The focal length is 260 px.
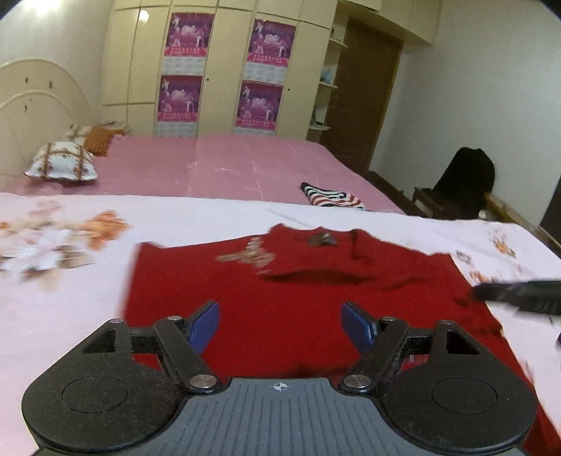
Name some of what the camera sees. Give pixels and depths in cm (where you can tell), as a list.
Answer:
- brown door (364, 91): 276.2 cm
- folded striped garment (333, 198): 105.6 cm
- pink bed cover (228, 164): 118.0 cm
- dark red garment (280, 280): 26.6 cm
- dark chair (462, 182): 197.7 cm
- white floral sheet (52, 253)

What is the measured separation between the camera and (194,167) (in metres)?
1.139

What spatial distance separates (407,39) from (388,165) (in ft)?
5.854

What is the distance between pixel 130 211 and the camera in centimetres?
32.9

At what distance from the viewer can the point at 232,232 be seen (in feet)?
1.108

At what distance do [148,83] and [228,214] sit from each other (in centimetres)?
227.7

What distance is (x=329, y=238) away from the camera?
34.8cm

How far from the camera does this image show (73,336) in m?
0.164

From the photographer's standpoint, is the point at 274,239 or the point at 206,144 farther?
the point at 206,144

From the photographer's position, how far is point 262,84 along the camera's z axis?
82.43 inches

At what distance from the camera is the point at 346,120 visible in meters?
2.958

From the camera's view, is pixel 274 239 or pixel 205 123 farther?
pixel 205 123

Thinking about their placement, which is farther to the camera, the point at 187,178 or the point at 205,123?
the point at 205,123

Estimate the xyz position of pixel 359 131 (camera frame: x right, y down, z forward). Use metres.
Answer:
(1.024, -1.471, 3.096)

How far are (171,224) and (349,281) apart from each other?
0.764 ft

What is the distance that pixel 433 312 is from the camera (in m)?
0.258

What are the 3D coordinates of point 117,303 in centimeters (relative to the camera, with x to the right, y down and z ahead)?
(-15.3, 5.5, 20.9)

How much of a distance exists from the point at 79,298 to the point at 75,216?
6.46 inches
